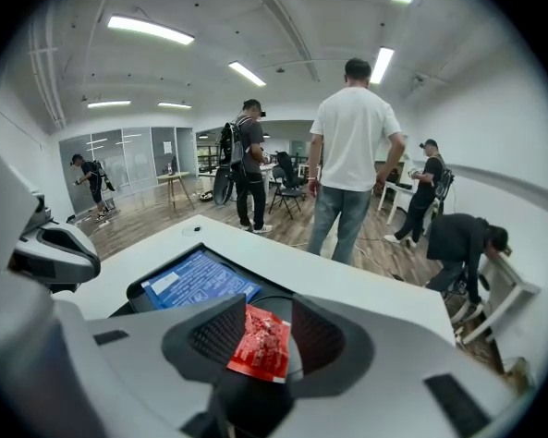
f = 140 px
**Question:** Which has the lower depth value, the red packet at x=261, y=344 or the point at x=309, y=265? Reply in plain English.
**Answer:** The red packet at x=261, y=344, I think.

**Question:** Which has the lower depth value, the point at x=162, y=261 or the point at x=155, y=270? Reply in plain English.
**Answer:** The point at x=155, y=270, I think.

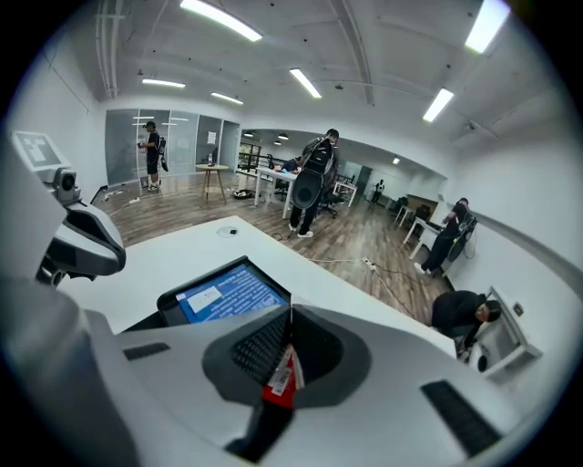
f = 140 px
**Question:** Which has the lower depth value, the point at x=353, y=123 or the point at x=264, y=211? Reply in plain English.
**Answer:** The point at x=264, y=211, I think.

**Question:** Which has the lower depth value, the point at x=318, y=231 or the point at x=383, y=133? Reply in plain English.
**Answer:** The point at x=318, y=231, I think.

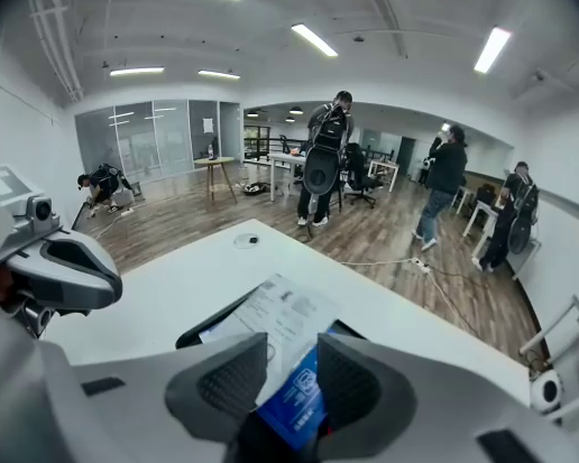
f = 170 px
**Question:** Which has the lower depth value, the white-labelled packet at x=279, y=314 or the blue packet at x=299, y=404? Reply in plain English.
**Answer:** The blue packet, I think.

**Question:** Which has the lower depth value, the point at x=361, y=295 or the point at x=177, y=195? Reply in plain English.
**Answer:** The point at x=361, y=295, I think.

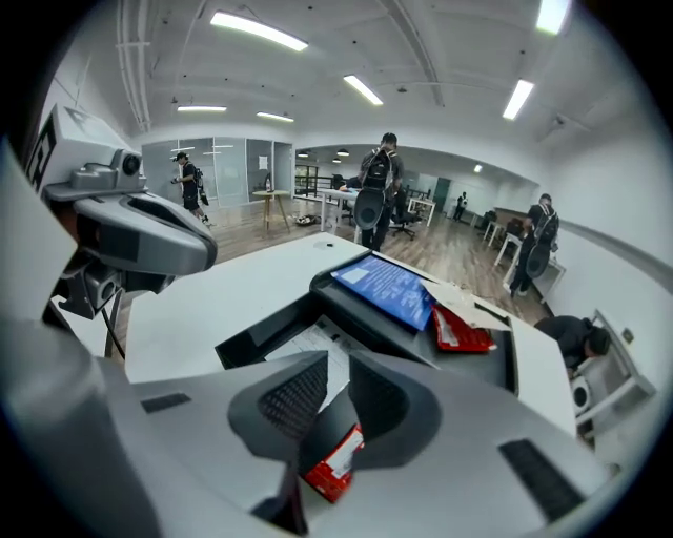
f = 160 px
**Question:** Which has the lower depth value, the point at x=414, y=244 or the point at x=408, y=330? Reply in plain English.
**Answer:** The point at x=408, y=330, I think.

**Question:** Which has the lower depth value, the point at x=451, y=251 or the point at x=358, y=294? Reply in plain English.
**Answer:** The point at x=358, y=294, I think.

